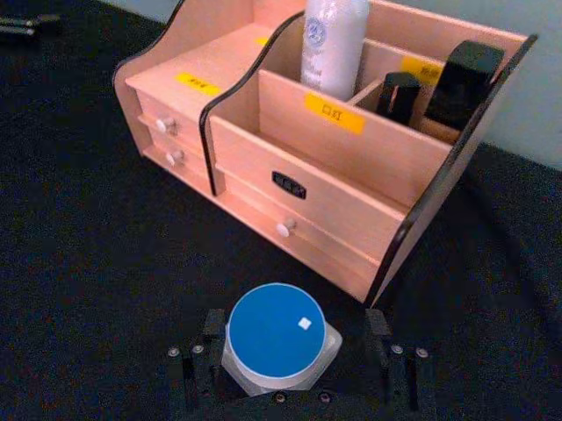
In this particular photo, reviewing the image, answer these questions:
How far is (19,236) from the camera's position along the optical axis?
0.973 ft

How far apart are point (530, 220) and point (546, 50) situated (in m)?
0.158

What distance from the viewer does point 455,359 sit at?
0.229m

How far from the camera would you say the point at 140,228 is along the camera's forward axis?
0.303m

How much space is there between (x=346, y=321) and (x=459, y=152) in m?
0.136

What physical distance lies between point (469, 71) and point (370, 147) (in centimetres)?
7.6

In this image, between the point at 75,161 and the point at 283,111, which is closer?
the point at 283,111

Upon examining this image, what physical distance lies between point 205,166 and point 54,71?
0.345m

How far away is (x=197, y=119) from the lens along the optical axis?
26.9 centimetres

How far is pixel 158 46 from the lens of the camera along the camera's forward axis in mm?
317

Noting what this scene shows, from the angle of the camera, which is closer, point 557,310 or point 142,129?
point 557,310

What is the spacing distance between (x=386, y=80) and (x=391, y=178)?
0.226 feet

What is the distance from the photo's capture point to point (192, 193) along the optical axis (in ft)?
1.086

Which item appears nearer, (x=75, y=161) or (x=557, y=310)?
(x=557, y=310)

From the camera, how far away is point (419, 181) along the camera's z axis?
238mm

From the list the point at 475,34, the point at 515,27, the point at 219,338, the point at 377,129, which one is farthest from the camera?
the point at 515,27

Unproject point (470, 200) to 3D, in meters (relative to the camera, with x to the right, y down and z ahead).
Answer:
(0.179, -0.010, 0.321)

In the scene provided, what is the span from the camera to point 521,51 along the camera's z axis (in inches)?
8.91

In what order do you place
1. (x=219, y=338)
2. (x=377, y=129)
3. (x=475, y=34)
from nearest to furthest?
1. (x=219, y=338)
2. (x=377, y=129)
3. (x=475, y=34)

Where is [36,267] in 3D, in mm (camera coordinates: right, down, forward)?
(-196, 46, 276)

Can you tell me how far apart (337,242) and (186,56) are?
0.772 ft

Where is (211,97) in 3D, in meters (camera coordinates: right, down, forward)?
(-0.057, -0.095, 0.289)

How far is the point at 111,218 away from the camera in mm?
309
